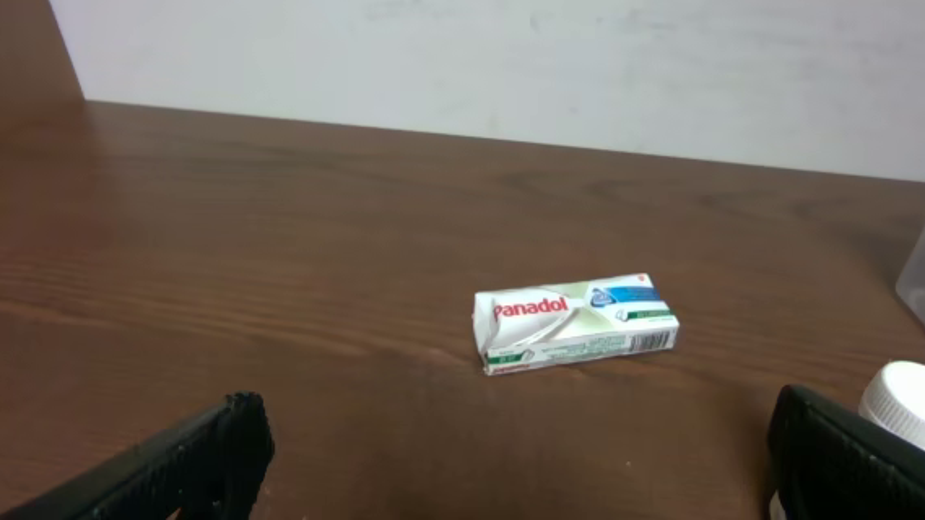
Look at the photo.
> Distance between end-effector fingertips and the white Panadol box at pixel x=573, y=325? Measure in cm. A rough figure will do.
23 cm.
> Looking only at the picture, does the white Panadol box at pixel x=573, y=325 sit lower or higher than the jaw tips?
Higher.
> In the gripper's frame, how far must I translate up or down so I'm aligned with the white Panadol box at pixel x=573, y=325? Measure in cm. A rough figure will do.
12 cm down.
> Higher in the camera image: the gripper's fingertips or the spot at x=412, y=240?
The spot at x=412, y=240.
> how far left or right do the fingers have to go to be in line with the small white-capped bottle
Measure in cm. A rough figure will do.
14 cm to the right.
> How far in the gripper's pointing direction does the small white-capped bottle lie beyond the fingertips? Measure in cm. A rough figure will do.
6 cm.
